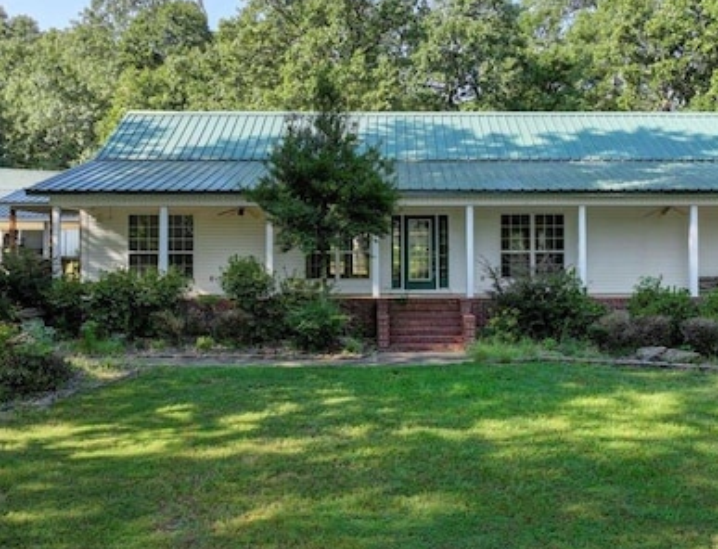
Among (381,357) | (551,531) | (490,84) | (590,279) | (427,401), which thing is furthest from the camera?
(490,84)

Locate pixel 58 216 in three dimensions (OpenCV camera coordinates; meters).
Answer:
(-6.76, -1.34, 16.21)

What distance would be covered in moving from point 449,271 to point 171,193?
21.0 ft

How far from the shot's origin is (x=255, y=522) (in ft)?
15.5

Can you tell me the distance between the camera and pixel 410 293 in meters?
15.9

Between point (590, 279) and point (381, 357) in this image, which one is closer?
point (381, 357)

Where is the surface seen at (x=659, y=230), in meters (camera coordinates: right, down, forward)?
(7.09, -1.03, 16.03)

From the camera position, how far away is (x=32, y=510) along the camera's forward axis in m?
4.96

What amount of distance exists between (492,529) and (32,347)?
629 cm

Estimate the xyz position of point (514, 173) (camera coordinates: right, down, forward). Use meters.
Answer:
(3.72, -2.41, 16.34)

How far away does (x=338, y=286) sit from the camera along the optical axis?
641 inches

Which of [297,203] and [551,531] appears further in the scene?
[297,203]

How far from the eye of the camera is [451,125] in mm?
19311

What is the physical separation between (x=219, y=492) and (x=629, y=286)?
516 inches

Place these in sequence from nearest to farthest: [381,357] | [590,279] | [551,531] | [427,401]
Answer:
[551,531]
[427,401]
[381,357]
[590,279]

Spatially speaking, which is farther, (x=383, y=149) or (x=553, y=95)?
(x=553, y=95)

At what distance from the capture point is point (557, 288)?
1202cm

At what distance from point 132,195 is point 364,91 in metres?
14.1

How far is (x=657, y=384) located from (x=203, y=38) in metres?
38.2

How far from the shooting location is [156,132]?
18964 mm

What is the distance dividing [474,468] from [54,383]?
5401 mm

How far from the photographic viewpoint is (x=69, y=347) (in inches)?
460

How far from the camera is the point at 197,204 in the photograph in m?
15.3
